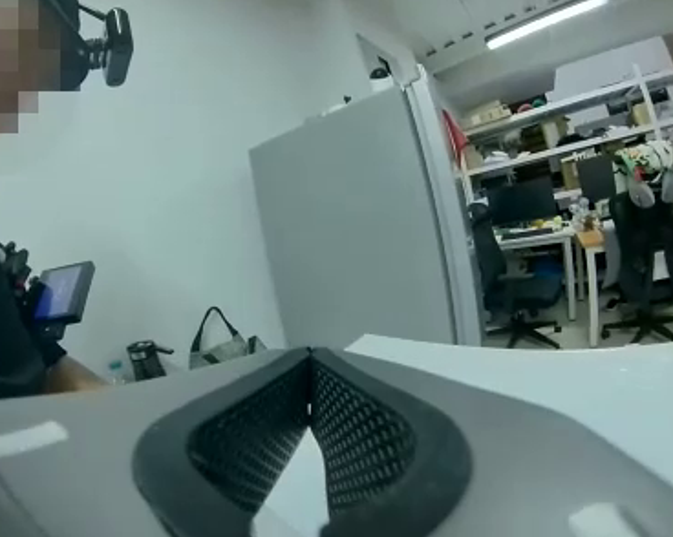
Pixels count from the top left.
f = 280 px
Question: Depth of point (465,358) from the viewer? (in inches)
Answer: 13.1 inches.

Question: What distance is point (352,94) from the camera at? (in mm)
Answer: 1116 millimetres.

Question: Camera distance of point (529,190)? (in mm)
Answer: 2091 millimetres.

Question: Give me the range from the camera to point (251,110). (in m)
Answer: 0.886 metres.

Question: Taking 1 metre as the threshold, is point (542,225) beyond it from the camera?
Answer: Yes.

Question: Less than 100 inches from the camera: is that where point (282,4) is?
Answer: Yes.

